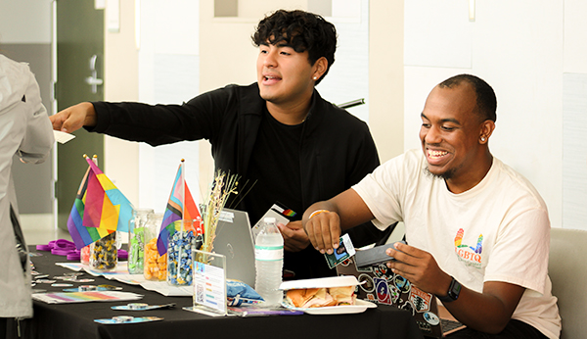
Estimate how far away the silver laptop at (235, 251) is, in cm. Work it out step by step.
Opposite edges: (233, 209), (236, 280)
Real size ≈ 18.3 cm
Size in pixels = √((236 - 233)² + (280 - 209)²) = 71 px
Focal length ≈ 1270 px
Distance = focal length · real size / size in pixels = 1270 · 18.3 / 71 = 327.3 cm
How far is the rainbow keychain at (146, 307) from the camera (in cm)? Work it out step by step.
Opposite edges: (110, 306), (175, 306)
Real size ≈ 15.6 cm
Size in pixels = 175 - 110 = 65 px
Distance = focal length · real size / size in pixels = 1270 · 15.6 / 65 = 304.8 cm
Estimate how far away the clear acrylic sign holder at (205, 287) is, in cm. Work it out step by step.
Opposite edges: (205, 251), (205, 314)
Real size ≈ 15.2 cm
Size in pixels = 314 - 251 = 63 px
Distance = focal length · real size / size in pixels = 1270 · 15.2 / 63 = 306.4 cm
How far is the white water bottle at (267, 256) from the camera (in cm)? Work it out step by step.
Opposite edges: (269, 217), (269, 305)
Real size ≈ 22.1 cm
Size in pixels = 305 - 217 = 88 px
Distance = focal length · real size / size in pixels = 1270 · 22.1 / 88 = 318.9 cm
